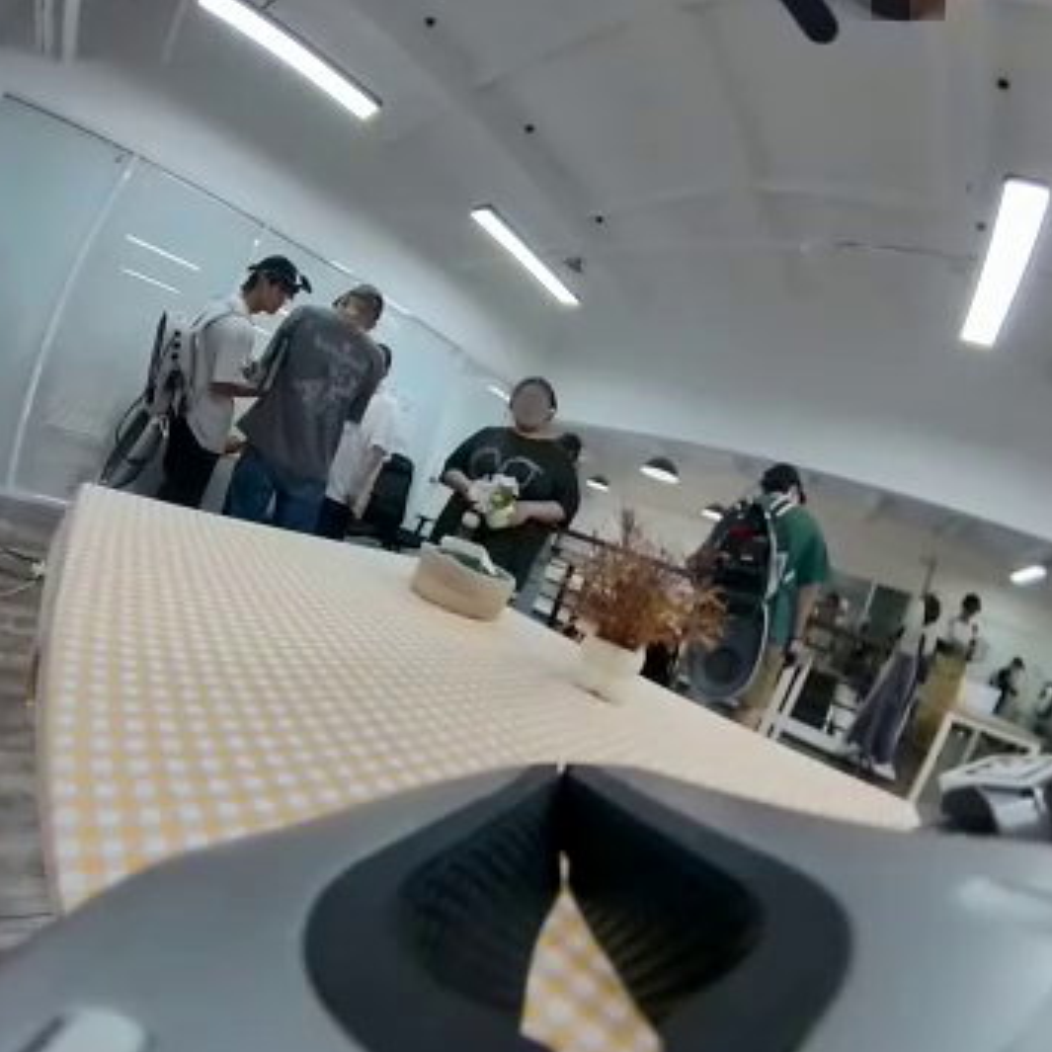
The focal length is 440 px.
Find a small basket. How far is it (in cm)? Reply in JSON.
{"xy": [466, 576], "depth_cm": 76.7}
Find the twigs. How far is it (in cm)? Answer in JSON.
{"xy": [629, 591], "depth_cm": 57.4}
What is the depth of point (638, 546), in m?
0.593
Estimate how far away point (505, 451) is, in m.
1.858
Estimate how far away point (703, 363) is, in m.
3.845
